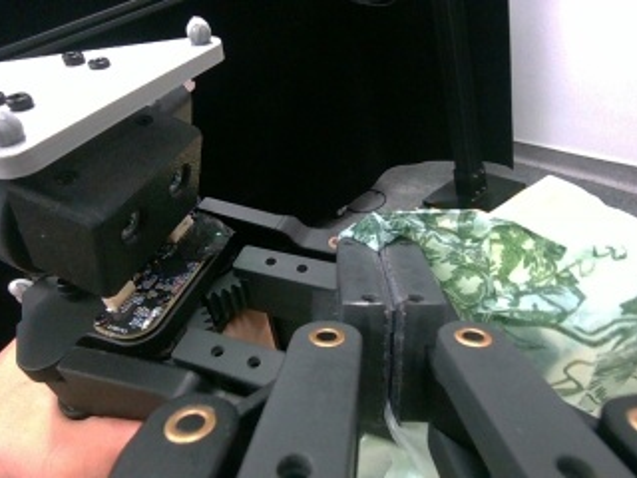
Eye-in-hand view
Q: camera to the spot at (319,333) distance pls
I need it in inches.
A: 3.4
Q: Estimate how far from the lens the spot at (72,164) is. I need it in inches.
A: 2.8
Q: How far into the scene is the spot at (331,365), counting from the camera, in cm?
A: 7.7
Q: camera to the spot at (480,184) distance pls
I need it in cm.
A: 161.9
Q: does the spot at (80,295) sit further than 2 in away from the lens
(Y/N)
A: Y
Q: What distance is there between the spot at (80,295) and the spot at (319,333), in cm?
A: 5.0
